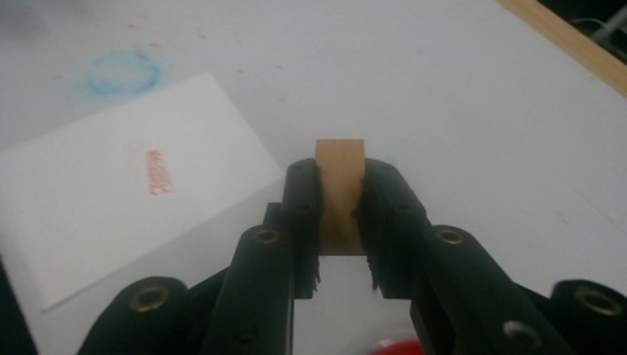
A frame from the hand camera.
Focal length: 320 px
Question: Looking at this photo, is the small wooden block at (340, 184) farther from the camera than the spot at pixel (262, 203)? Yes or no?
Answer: No.

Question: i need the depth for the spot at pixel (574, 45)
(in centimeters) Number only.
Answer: 37.6

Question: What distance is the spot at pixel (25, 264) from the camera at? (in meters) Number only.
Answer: 0.171

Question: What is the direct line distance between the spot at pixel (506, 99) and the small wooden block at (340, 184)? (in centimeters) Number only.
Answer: 26.5

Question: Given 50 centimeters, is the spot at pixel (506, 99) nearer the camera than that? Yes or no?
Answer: Yes.

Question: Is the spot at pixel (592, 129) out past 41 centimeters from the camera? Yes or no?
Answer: No.

